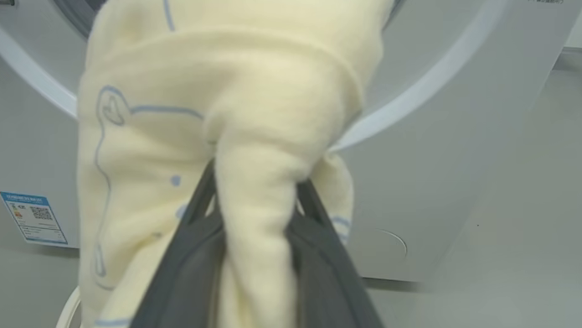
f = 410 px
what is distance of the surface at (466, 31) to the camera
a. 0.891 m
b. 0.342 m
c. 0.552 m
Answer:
b
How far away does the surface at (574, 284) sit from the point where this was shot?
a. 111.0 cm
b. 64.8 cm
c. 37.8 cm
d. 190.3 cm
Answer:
b
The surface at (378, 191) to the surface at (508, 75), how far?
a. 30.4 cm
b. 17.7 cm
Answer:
b
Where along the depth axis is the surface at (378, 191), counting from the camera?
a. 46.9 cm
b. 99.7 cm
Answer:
a
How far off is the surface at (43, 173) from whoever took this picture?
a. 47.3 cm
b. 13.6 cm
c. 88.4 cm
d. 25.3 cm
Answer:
a
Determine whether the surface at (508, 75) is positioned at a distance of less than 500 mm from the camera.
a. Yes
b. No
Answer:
a
